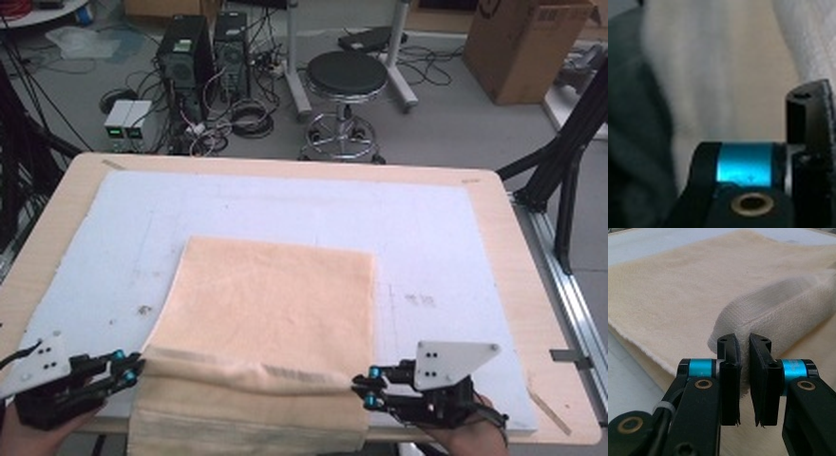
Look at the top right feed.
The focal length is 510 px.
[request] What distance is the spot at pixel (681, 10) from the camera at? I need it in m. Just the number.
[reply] 0.305
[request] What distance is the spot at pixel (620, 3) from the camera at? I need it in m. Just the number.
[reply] 1.407
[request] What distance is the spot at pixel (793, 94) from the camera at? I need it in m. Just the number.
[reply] 0.110
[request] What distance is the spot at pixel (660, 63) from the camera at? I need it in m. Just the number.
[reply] 0.285
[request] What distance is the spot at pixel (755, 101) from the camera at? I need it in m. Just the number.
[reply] 0.250
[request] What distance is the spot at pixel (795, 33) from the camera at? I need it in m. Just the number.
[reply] 0.168
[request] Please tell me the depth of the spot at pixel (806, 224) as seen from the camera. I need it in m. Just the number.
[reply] 0.079
